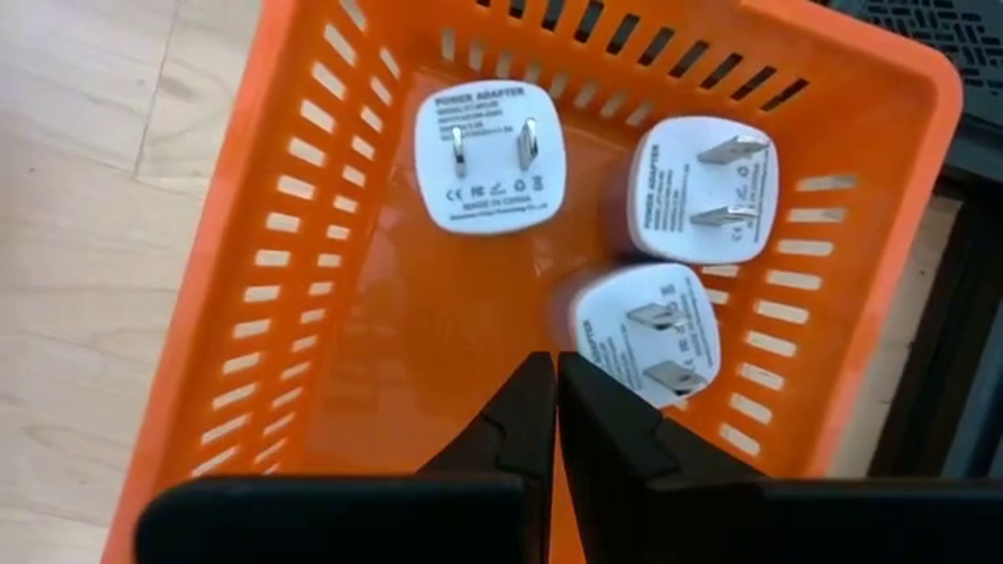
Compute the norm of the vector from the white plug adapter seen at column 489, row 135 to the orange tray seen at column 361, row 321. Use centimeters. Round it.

6

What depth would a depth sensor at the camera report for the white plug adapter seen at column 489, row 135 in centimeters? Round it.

10

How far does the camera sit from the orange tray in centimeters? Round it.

14

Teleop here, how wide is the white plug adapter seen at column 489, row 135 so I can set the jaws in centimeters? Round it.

3

